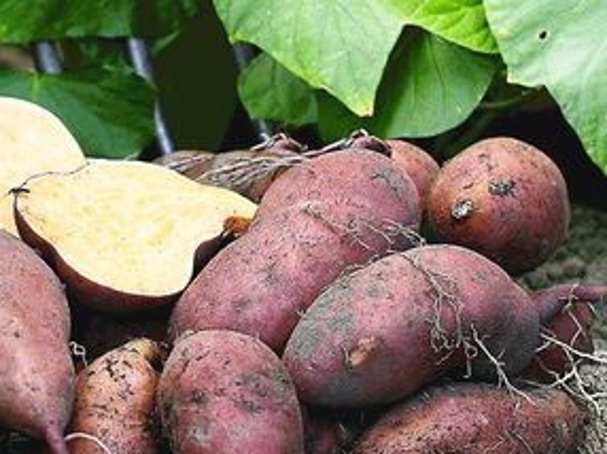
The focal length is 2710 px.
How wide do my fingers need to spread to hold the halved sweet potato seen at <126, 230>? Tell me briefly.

Just about 0.2 ft.

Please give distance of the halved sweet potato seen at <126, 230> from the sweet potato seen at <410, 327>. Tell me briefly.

roughly 0.5 ft

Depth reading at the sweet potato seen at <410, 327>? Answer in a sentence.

Its depth is about 3.9 ft.

